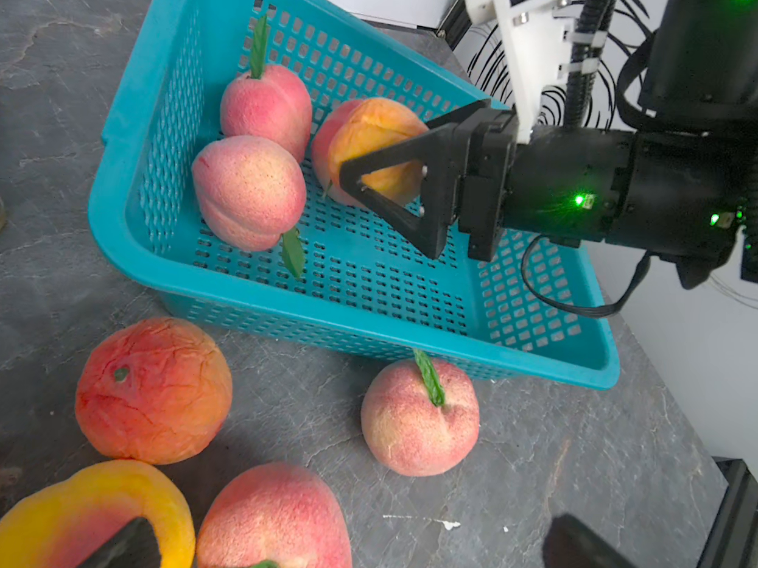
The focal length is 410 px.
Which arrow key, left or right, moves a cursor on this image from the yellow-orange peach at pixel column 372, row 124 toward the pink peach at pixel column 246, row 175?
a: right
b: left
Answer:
b
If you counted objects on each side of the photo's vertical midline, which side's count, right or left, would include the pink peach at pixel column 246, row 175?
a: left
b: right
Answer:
a
